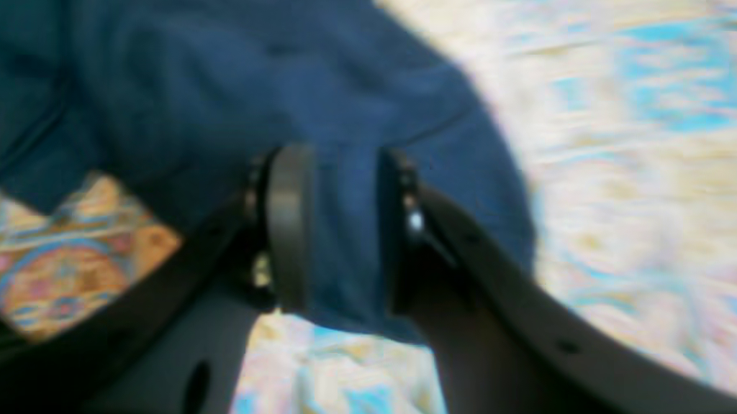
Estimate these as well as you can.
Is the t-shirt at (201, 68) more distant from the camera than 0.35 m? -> No.
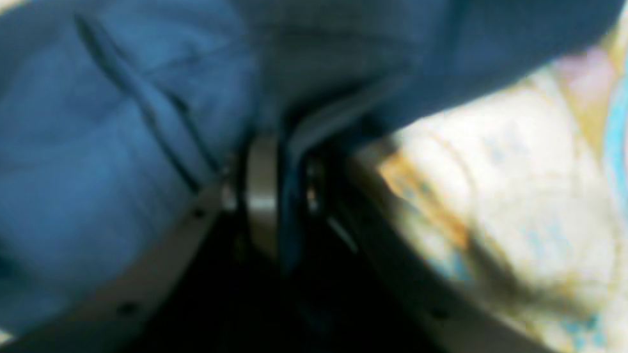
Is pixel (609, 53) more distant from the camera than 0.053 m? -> Yes.
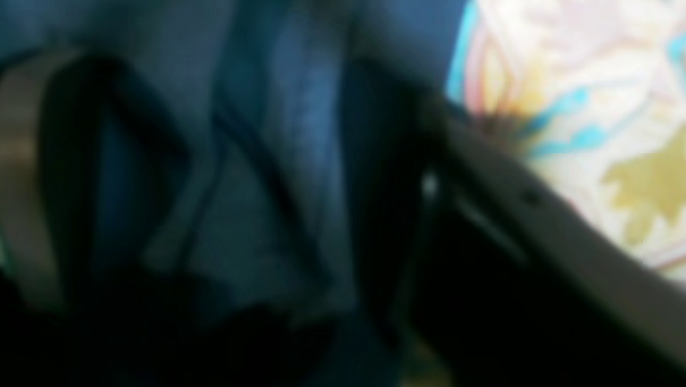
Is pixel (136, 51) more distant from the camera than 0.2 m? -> No.
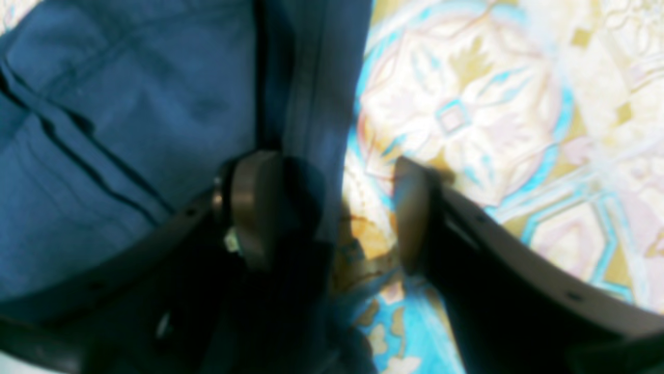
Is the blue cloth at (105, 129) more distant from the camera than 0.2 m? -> No.
